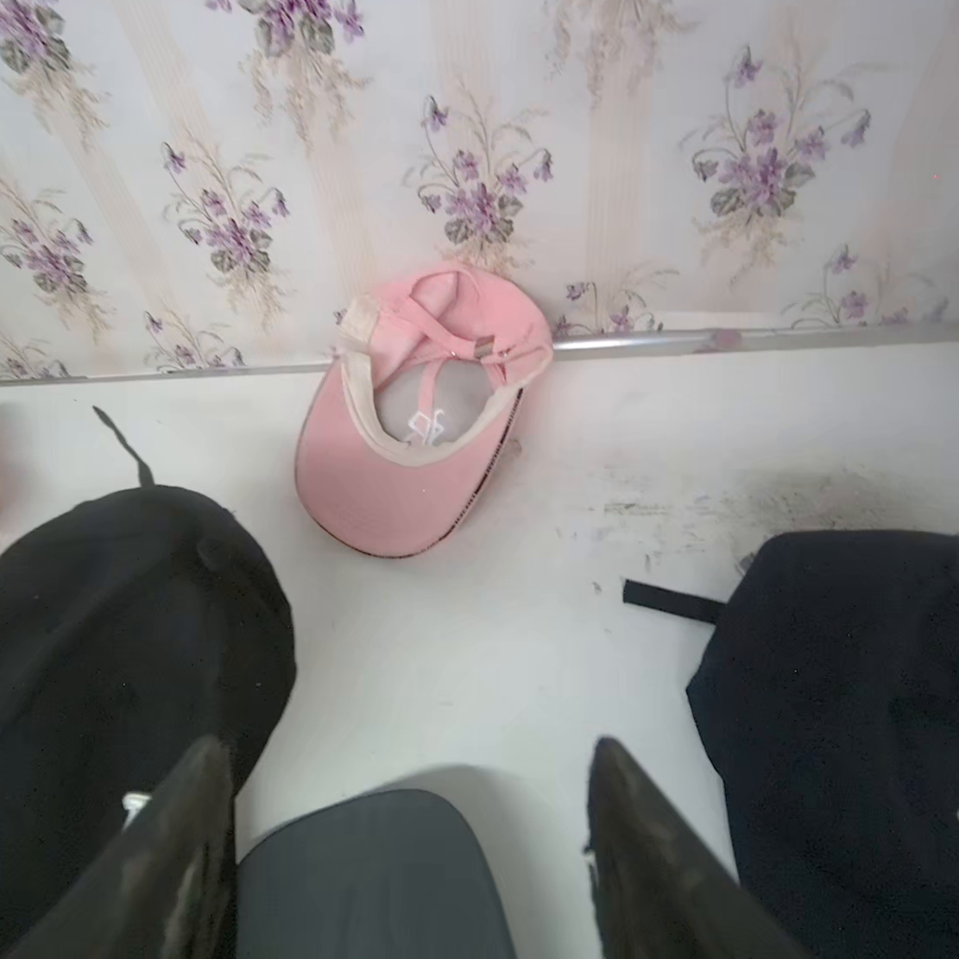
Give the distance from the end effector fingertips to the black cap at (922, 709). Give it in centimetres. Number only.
26.6
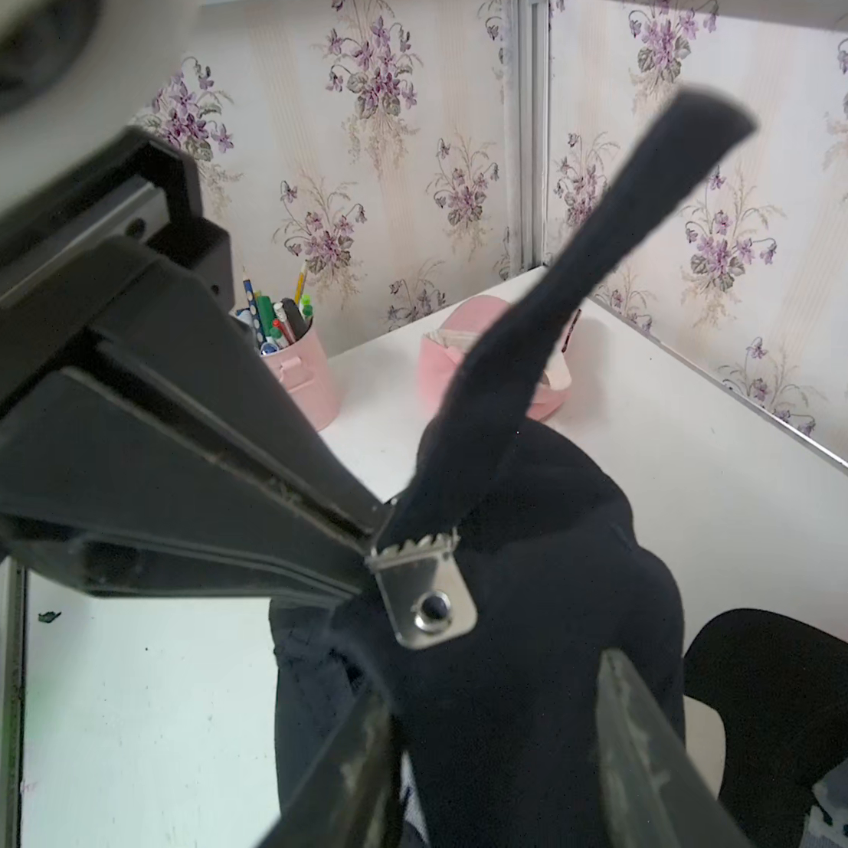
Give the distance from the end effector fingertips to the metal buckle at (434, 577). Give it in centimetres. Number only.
2.1
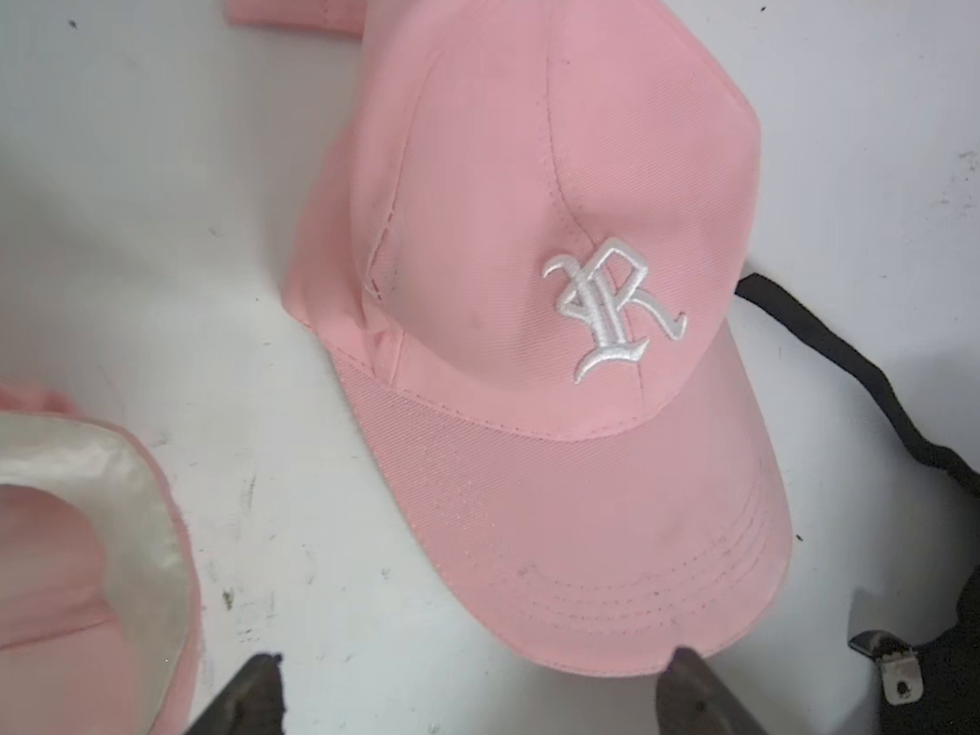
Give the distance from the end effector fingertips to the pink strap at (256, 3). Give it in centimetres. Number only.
24.7
